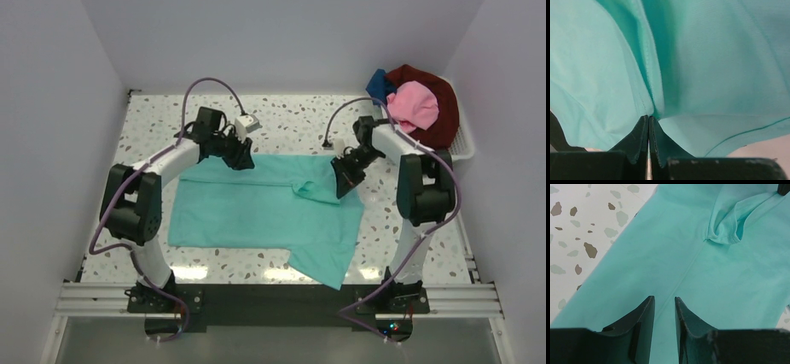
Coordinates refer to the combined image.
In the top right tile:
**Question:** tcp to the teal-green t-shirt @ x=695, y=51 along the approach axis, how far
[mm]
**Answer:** Roughly 36 mm.

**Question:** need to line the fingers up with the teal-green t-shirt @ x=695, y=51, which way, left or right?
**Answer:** Right.

